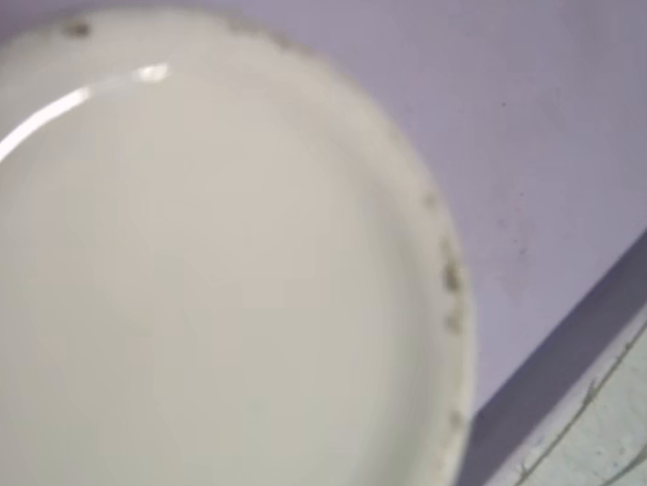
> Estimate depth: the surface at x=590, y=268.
Approximately 7.7 in
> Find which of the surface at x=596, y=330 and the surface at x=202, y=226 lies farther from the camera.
The surface at x=596, y=330
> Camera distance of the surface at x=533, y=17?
Approximately 7.9 in
